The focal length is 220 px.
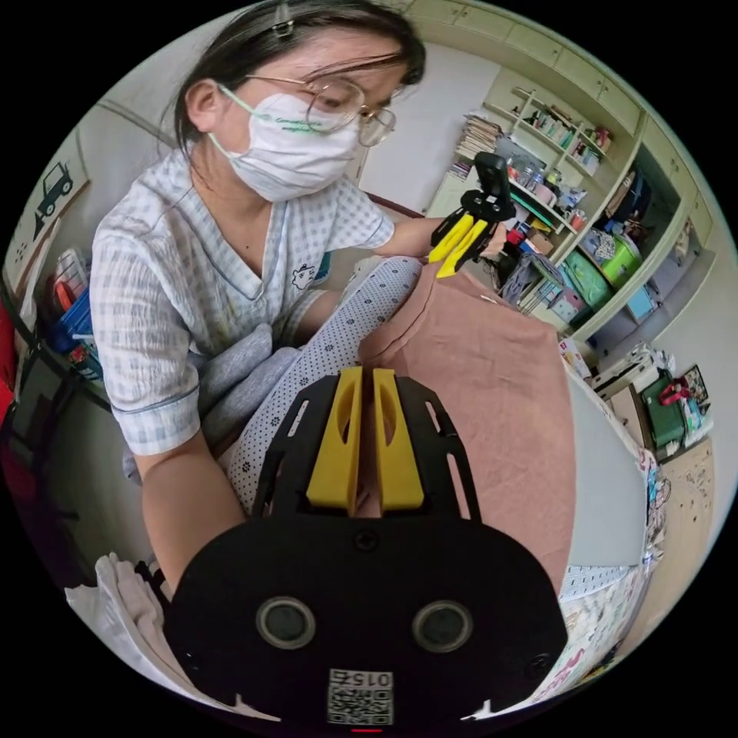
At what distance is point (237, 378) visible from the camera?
263mm

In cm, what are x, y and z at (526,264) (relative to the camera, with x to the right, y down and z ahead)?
(121.4, -84.9, 130.5)

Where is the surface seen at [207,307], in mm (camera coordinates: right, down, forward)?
(-222, -91, 244)

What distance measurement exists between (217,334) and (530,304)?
92.47 inches

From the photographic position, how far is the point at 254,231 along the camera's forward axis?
252 mm

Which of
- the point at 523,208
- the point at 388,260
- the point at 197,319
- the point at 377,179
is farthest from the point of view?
the point at 377,179

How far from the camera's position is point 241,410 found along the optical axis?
0.24 meters

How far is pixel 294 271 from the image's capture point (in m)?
0.36

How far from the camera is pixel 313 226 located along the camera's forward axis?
31.9 cm

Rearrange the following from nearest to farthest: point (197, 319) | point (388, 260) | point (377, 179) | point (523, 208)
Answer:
1. point (197, 319)
2. point (388, 260)
3. point (523, 208)
4. point (377, 179)

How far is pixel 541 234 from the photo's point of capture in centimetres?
136.8

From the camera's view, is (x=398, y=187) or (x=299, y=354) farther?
(x=398, y=187)

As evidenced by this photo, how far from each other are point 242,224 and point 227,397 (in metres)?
0.24

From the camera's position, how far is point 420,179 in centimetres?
177.6

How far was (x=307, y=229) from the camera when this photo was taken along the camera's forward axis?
31.6cm

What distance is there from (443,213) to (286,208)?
6.310ft

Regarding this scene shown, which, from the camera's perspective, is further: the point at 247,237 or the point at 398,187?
the point at 398,187

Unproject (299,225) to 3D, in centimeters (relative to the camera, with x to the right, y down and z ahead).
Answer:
(-11.5, -24.3, 29.9)

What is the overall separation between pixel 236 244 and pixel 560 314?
2683mm

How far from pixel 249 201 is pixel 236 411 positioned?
0.28 metres

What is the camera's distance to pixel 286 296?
38.8cm

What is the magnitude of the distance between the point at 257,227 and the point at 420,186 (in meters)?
2.54
